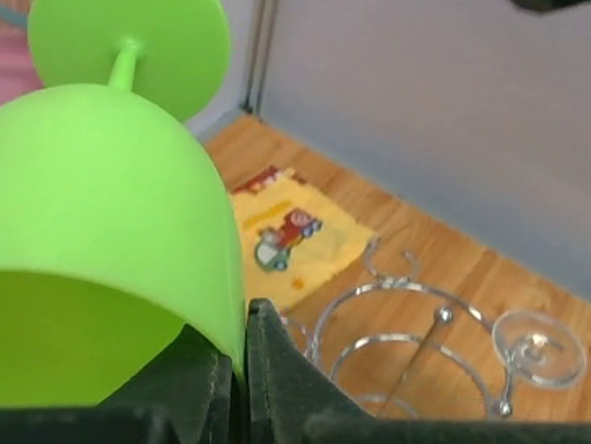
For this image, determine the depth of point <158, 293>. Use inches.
3.9 inches
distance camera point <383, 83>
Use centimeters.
97.0 centimeters
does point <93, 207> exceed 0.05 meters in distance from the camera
Yes
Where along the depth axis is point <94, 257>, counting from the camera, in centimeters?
9.7 centimeters
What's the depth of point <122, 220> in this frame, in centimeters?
10.7 centimeters
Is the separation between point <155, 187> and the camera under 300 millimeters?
Yes
